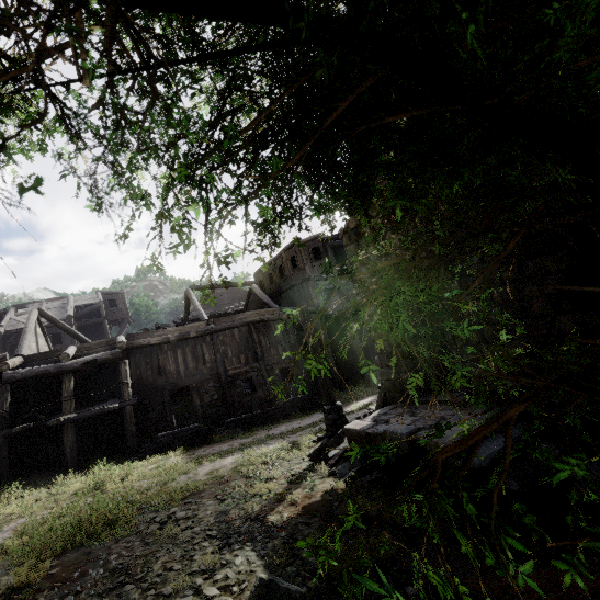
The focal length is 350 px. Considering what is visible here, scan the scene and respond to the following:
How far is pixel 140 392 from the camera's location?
17.9 metres

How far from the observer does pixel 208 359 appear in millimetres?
19760

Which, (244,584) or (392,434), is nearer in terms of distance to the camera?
(244,584)

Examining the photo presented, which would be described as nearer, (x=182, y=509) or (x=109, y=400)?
(x=182, y=509)

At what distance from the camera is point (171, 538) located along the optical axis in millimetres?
7372

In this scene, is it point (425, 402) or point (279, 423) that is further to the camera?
point (279, 423)

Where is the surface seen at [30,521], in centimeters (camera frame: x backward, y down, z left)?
(-852, 539, 660)

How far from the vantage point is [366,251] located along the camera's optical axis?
37.0ft

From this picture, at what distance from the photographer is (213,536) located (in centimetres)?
711

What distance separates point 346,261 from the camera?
1205 cm

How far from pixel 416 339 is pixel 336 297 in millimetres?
13900

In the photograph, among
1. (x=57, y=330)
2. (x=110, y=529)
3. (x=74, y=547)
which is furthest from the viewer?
(x=57, y=330)

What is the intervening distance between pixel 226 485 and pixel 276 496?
2.02 metres

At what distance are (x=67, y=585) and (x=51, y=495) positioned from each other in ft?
21.0

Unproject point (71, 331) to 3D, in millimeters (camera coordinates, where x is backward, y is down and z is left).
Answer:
(-22060, 2017, 14726)

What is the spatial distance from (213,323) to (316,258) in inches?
396

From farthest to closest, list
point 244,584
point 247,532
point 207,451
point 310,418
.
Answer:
point 310,418
point 207,451
point 247,532
point 244,584

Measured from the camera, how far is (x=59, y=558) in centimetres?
714

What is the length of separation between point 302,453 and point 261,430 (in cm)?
411

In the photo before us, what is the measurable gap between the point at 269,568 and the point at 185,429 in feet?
34.1

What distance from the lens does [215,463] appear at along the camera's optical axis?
11682 millimetres

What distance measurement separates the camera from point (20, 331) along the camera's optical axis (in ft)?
88.6

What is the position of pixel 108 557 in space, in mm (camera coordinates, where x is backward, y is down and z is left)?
(-6967, 5050, 3782)
